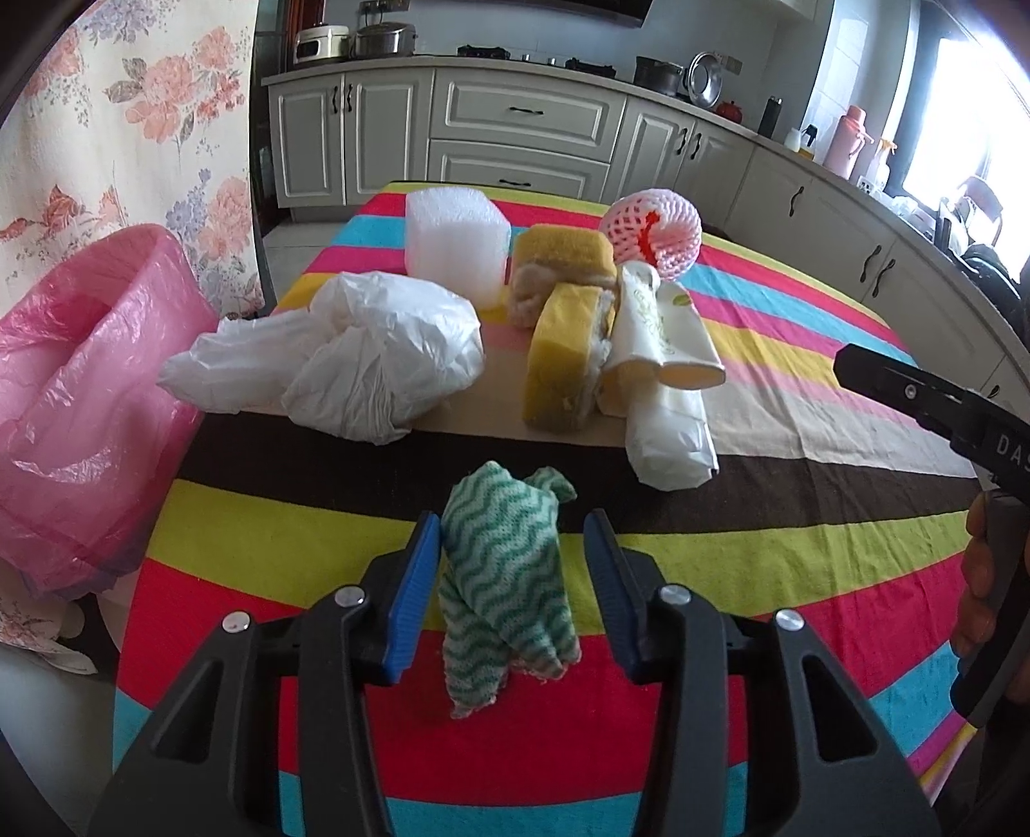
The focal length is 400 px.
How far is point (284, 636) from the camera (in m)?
0.068
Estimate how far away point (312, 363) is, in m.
0.138
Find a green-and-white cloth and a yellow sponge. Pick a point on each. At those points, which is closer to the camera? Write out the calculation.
Green-and-white cloth: at (502, 585), depth ≈ 10.9 cm
Yellow sponge: at (570, 347), depth ≈ 15.1 cm
Depths: 10.9 < 15.1
Closer: green-and-white cloth
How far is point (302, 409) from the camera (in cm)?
14.6
